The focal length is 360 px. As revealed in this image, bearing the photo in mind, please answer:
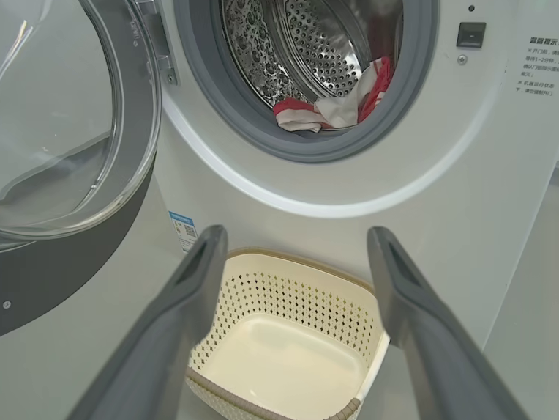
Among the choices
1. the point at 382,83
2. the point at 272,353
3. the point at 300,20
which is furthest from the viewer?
the point at 300,20

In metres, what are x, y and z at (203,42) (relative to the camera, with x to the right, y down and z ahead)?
(-0.100, -0.220, 0.468)

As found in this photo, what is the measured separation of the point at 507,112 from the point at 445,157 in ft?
0.24

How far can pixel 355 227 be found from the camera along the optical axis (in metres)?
0.47

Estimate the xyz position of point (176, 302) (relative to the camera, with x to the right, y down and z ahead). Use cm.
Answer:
(-2.1, 1.9, 7.5)

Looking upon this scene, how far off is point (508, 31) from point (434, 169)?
0.14 meters

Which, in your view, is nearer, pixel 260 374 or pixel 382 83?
pixel 382 83

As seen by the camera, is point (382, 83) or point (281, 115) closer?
point (382, 83)

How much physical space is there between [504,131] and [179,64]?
0.40 m

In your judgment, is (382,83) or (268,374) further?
(268,374)

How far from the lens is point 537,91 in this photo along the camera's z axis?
0.29m

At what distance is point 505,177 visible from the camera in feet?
1.12

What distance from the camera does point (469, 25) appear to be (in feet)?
0.99

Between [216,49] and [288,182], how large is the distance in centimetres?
20.8

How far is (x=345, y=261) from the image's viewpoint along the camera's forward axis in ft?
1.68

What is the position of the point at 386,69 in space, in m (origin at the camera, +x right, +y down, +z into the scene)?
(0.133, -0.175, 0.442)

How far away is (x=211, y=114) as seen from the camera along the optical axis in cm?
51.3

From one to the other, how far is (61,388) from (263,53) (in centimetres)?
66.8

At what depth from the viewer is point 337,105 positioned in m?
0.52

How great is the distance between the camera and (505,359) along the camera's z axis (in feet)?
1.75

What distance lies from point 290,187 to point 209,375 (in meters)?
0.30

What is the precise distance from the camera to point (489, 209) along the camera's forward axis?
14.39 inches

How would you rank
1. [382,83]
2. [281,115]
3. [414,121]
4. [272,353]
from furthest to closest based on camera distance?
[272,353] → [281,115] → [382,83] → [414,121]
